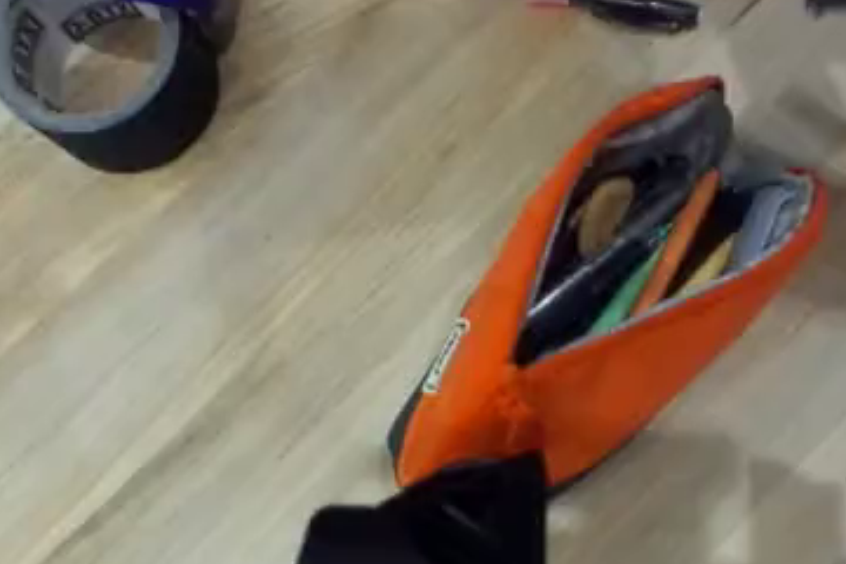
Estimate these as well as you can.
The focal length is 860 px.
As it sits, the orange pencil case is 3.8 inches tall.
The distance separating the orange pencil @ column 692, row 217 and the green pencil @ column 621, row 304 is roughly 2.1 inches.
